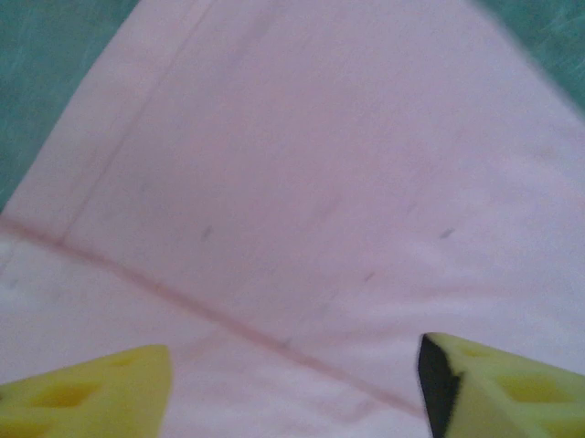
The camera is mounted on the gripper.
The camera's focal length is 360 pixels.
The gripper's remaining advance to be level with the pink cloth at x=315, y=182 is 3.5 inches.
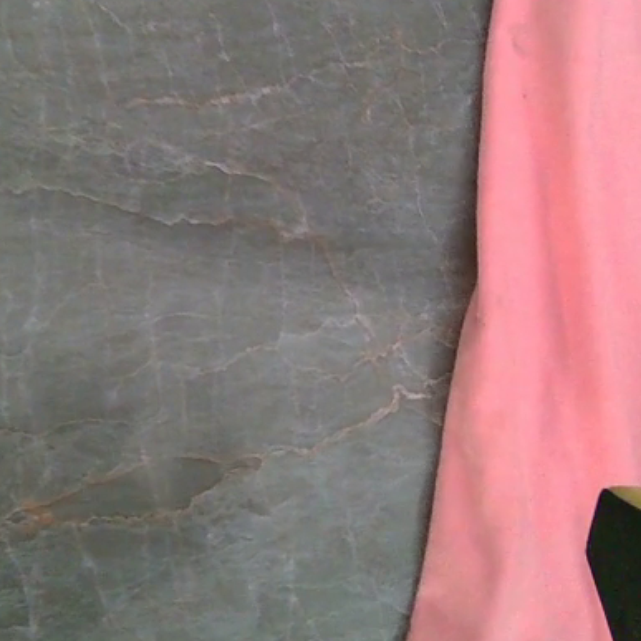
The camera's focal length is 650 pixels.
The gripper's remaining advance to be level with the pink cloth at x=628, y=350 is 5.8 inches.
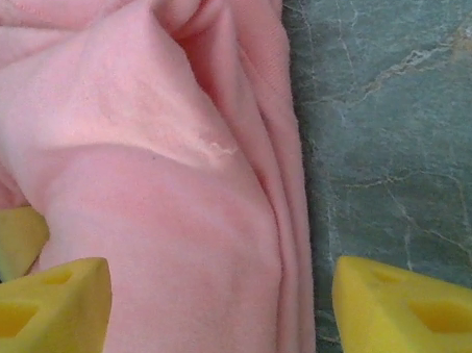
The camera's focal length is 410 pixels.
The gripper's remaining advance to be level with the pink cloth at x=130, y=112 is 1.1 inches.
